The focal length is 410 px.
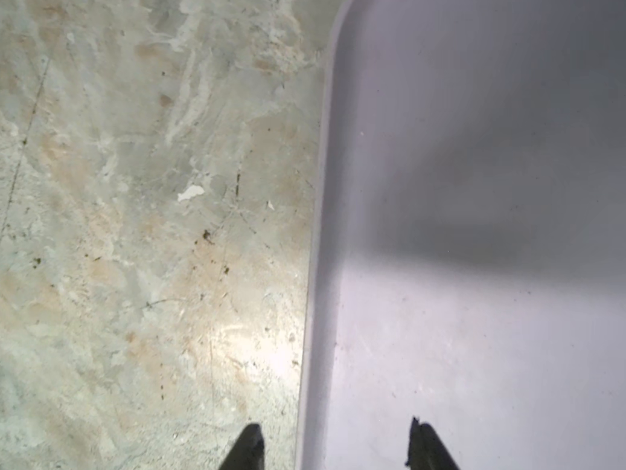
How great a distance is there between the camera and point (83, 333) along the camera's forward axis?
0.183 metres

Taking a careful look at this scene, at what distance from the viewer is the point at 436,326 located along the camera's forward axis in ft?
0.462

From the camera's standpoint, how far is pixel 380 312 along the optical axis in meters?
0.145

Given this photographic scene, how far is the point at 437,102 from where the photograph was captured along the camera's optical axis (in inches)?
4.90

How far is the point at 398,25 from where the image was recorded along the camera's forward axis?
12.2cm

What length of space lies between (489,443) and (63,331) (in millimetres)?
179

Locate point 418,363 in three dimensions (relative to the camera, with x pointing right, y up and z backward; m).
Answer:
(0.038, -0.043, -0.146)

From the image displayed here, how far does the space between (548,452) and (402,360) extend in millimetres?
58

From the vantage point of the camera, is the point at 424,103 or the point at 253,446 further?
the point at 424,103

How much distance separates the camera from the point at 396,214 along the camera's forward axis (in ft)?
0.445

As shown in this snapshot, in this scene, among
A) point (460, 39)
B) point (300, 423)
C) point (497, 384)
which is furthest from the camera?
point (300, 423)

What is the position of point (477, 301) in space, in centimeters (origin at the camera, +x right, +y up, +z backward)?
(5.6, -2.1, -13.6)

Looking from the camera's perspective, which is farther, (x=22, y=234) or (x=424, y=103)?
(x=22, y=234)

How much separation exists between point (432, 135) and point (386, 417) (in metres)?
0.098

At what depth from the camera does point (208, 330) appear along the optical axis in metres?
0.167

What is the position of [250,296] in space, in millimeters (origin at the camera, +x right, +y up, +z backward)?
(-23, -22, -158)

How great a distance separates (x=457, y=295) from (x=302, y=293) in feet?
0.179

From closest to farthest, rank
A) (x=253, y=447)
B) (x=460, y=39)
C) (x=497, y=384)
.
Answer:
(x=253, y=447) → (x=460, y=39) → (x=497, y=384)

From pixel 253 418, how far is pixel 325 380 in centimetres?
3.7

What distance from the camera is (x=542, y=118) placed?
118 millimetres

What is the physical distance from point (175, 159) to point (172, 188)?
0.011 m

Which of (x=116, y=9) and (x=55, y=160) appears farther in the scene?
(x=55, y=160)

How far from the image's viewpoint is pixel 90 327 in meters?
0.182
